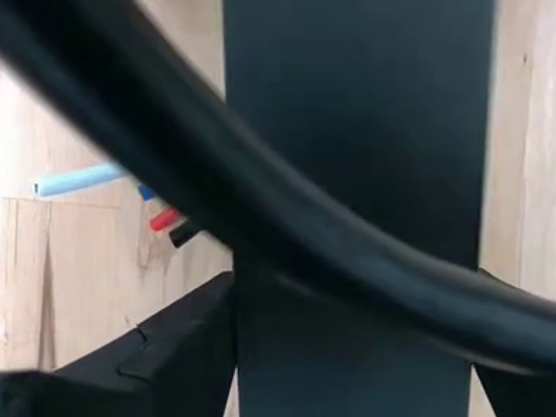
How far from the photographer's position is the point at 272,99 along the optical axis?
0.092m

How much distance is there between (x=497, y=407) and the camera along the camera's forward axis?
86 mm

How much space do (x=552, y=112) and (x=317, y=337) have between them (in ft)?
0.391

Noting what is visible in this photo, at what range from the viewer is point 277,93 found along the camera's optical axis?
91 millimetres

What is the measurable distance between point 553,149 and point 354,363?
0.363 ft

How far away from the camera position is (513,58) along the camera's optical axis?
5.97 inches

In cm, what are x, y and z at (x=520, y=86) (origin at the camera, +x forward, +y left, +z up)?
(15.2, -8.3, 4.1)

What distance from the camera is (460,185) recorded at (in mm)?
90

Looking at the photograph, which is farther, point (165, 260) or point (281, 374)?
point (165, 260)

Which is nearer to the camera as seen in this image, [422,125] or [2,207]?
[422,125]

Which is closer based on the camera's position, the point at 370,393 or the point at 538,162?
the point at 370,393

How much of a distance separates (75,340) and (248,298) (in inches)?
3.79

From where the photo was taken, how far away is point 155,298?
0.160 metres

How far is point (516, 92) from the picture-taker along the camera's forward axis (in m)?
0.152

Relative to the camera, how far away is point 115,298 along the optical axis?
16.0cm

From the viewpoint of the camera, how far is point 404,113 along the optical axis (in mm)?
89

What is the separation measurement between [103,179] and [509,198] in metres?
0.137

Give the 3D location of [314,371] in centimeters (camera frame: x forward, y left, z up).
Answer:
(9.3, -0.8, -3.3)

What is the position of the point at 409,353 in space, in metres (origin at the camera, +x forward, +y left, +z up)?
(0.091, -0.026, -0.029)

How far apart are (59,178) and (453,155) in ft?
0.424
